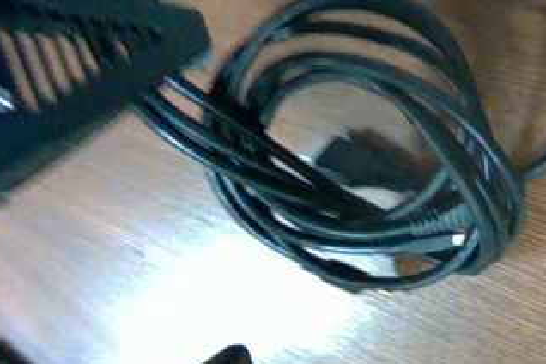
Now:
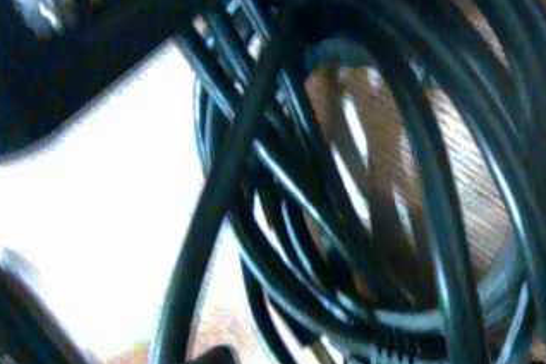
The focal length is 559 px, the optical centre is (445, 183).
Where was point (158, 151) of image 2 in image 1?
[228, 252]
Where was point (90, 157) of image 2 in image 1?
[167, 269]
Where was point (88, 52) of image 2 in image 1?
moved
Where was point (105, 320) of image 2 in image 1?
out of view
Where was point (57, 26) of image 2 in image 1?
moved
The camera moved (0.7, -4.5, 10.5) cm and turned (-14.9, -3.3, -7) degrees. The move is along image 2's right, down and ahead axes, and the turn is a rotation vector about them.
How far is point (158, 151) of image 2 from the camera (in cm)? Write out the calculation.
In image 1: (228, 252)
Lens distortion: small
With the camera's turn undone = (228, 252) rotated by (14.9, 3.3, 7) degrees = (265, 81)
Shift in x = 265 − 158 = 107 px
Pixels from centre = 265 − 445 = -180 px
Depth = (focal length × move right − pixels from centre × move ahead) ÷ shift = (559 × 0.7 − (-180) × 10.5) ÷ 107 = (391.3 − (-1890)) ÷ 107 = 2281.3 ÷ 107 = 21.3 cm
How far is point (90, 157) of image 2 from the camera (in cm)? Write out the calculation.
In image 1: (167, 269)
Lens distortion: small
With the camera's turn undone = (167, 269) rotated by (14.9, 3.3, 7) degrees = (206, 91)
Shift in x = 206 − 90 = 116 px
Pixels from centre = 206 − 445 = -239 px
Depth = (focal length × move right − pixels from centre × move ahead) ÷ shift = (559 × 0.7 − (-239) × 10.5) ÷ 116 = (391.3 − (-2509.5)) ÷ 116 = 2900.8 ÷ 116 = 25.0 cm
